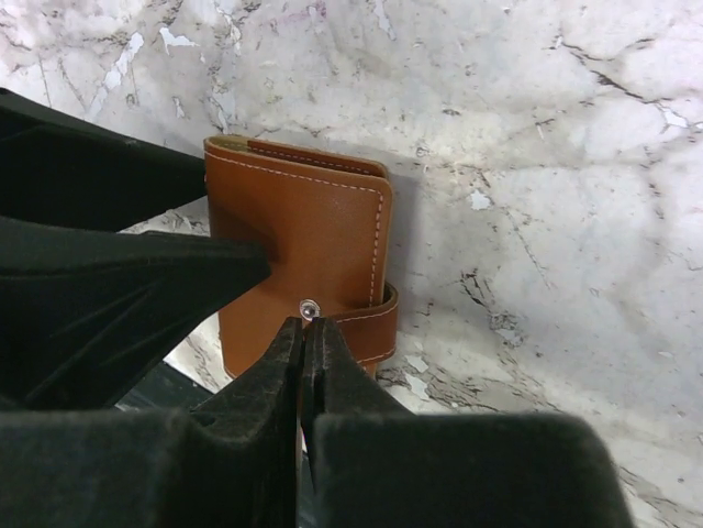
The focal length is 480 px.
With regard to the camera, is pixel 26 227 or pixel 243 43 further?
pixel 243 43

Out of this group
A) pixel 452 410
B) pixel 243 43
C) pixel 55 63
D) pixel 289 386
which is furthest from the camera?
pixel 55 63

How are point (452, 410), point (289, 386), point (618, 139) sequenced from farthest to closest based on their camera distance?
point (452, 410)
point (618, 139)
point (289, 386)

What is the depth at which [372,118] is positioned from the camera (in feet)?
0.50

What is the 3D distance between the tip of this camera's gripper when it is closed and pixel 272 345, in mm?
35

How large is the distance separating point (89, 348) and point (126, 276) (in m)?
0.03

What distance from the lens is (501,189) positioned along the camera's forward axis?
140 millimetres

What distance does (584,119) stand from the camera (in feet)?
0.40

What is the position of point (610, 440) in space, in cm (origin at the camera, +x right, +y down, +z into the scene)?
(8.2, 5.6, 15.3)

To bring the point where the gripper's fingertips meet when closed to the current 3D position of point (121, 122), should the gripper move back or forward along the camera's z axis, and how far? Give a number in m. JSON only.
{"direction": "forward", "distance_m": 0.064}

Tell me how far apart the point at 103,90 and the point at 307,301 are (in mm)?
140

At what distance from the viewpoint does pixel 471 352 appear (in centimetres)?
16.6

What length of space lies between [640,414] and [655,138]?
8.1cm

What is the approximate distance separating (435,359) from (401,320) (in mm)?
19

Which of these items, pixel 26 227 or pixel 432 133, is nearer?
pixel 26 227

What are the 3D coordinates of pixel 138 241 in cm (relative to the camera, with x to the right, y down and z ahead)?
(-5.9, -0.6, 12.9)

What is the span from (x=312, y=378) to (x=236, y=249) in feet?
0.23

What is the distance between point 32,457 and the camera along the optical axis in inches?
1.20

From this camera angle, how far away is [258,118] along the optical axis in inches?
6.85

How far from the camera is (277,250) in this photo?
0.552ft

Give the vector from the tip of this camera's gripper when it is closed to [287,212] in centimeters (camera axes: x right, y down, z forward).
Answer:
(-0.9, -3.7, 1.1)

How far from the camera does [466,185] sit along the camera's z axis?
14.5 centimetres

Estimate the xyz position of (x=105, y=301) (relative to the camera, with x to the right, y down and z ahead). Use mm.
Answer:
(-68, 10, 128)

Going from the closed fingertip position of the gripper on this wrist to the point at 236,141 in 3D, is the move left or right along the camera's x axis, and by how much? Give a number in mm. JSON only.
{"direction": "left", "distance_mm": 30}

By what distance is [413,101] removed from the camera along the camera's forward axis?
143 millimetres

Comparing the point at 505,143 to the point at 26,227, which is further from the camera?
the point at 505,143

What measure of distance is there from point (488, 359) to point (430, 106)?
0.280ft
